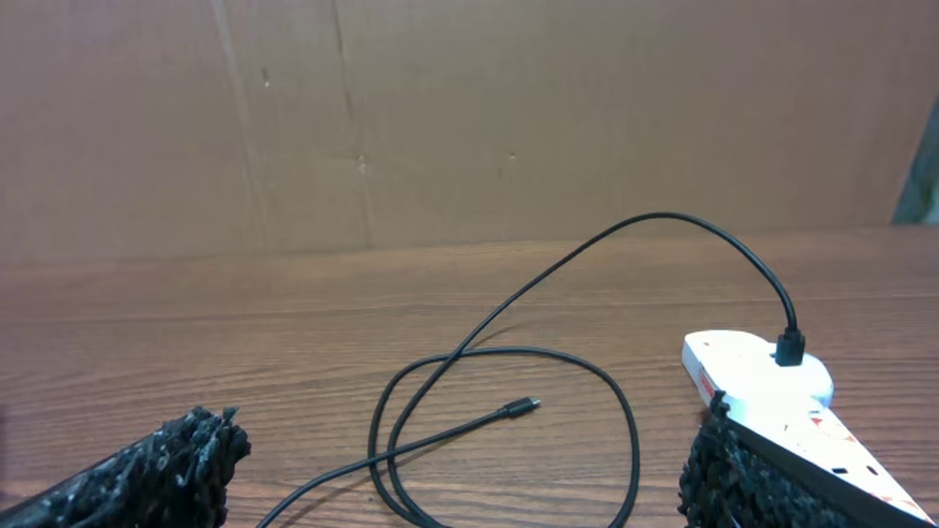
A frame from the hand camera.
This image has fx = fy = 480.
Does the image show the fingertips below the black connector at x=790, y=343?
Yes.
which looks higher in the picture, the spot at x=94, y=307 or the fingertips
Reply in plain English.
In the picture, the spot at x=94, y=307 appears higher than the fingertips.
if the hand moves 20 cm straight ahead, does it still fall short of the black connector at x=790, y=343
no
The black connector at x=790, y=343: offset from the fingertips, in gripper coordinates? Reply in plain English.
Move 19 cm right, 9 cm down and 17 cm forward.
